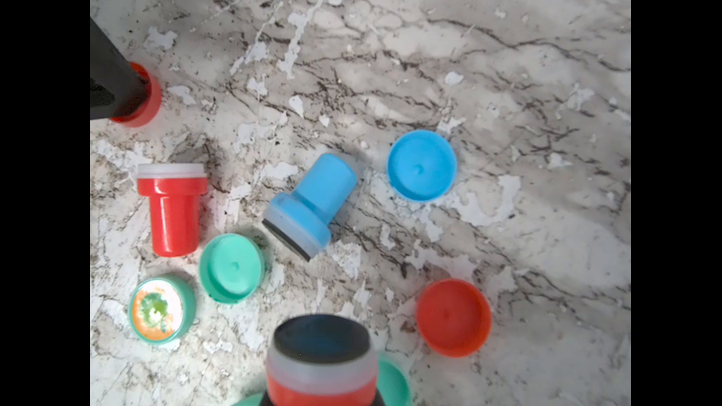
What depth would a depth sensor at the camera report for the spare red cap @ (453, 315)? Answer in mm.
137
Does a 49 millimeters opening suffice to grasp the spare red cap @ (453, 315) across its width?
yes
